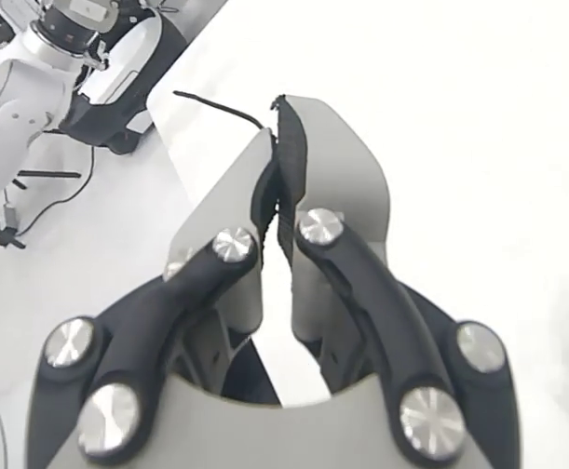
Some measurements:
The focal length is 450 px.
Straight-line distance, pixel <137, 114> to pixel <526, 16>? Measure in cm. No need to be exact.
It's about 180 cm.
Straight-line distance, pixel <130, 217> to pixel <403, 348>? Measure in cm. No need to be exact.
It's about 197 cm.
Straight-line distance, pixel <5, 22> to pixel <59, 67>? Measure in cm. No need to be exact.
It's about 141 cm.
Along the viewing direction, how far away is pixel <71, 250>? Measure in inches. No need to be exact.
I'd estimate 87 in.
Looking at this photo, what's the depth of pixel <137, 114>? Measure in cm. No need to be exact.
186 cm, roughly.
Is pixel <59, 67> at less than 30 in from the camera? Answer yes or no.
Yes
